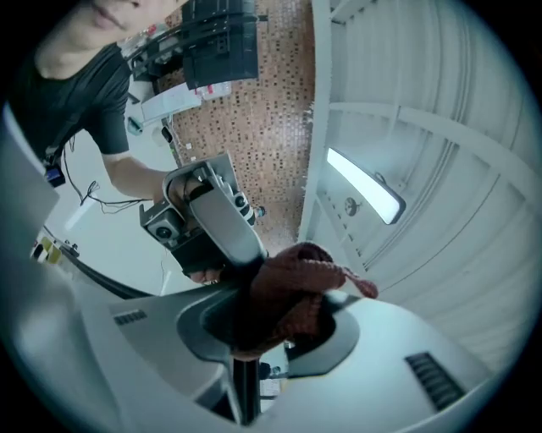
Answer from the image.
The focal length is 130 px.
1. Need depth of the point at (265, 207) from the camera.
Looks like 273 centimetres.
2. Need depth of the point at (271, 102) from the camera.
Looks like 143 centimetres.
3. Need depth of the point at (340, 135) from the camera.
Looks like 159 centimetres.
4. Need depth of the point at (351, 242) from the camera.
Looks like 162 centimetres.
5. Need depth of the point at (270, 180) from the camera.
Looks like 229 centimetres.
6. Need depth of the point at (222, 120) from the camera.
Looks like 157 centimetres.
